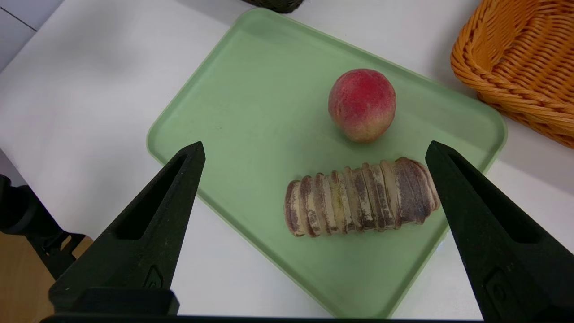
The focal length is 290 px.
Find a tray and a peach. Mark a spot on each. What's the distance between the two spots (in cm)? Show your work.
Tray: at (248, 106), depth ≈ 39.3 cm
Peach: at (361, 97), depth ≈ 27.5 cm
Difference in the image plane ≈ 12.5 cm
Depth difference = 39.3 − 27.5 = 11.8 cm
Straight-line distance = √(difference in the image plane² + depth difference²) = √(12.5² + 11.8²) = 17.2 cm
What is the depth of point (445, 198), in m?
0.102
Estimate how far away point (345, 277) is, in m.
0.298
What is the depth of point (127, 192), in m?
0.406
